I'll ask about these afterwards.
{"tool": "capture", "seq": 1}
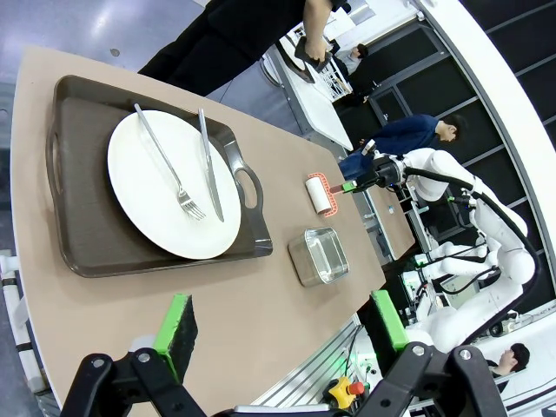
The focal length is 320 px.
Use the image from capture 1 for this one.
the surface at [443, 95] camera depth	383.8 centimetres.
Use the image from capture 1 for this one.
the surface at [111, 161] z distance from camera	36.8 centimetres.
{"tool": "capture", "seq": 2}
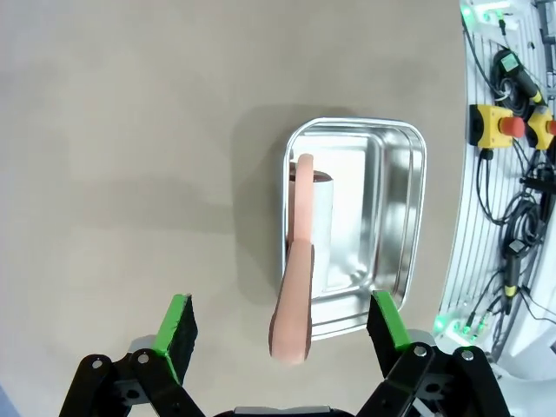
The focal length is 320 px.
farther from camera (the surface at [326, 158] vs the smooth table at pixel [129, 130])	The surface at [326, 158].
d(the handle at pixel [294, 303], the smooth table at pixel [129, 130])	18.5 centimetres.
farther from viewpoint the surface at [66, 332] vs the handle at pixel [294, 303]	The surface at [66, 332].
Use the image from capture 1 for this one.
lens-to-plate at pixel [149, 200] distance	40.7 centimetres.
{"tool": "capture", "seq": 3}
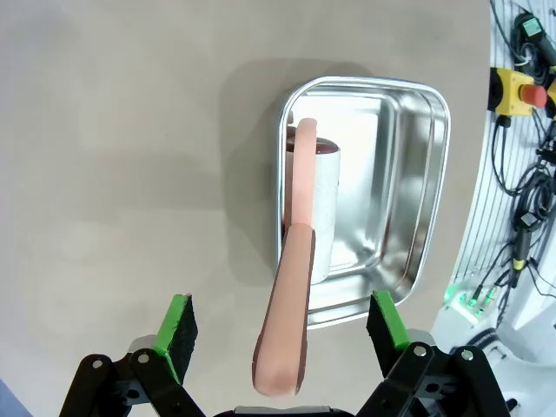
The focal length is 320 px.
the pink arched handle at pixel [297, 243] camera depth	16.9 centimetres.
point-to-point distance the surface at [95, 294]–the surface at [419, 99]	30.4 centimetres.
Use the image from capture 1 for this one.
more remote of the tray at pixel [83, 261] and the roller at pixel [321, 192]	The roller.
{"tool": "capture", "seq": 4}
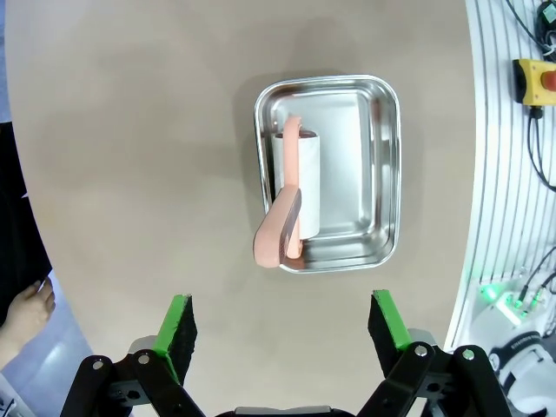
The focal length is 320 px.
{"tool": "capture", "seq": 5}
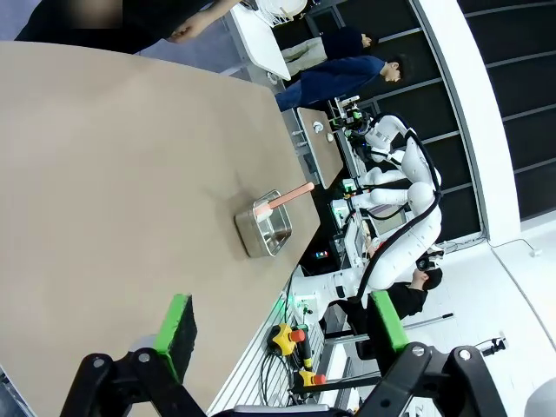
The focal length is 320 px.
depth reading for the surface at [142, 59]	50.7 centimetres.
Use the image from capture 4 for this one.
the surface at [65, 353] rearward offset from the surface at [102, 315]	127.4 centimetres.
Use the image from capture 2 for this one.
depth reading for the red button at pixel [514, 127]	41.5 centimetres.
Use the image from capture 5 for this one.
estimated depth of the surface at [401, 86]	389.4 centimetres.
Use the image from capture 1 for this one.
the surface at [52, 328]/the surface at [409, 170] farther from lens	The surface at [409, 170].
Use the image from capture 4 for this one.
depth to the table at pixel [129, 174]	34.1 centimetres.
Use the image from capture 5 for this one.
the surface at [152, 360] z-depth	9.1 centimetres.
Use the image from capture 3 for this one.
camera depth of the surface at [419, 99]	20.5 centimetres.
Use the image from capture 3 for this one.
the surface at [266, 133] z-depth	22.3 centimetres.
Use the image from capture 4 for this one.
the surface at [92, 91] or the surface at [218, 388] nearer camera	The surface at [92, 91].
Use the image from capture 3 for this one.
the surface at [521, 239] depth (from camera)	57.0 centimetres.
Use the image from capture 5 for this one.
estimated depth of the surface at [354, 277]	113.0 centimetres.
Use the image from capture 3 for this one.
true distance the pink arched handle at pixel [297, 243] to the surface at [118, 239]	14.4 centimetres.
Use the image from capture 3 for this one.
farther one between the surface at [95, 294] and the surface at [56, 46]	The surface at [95, 294].
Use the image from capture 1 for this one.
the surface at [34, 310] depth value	23.7 centimetres.
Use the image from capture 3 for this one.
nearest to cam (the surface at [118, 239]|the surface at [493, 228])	The surface at [118, 239].
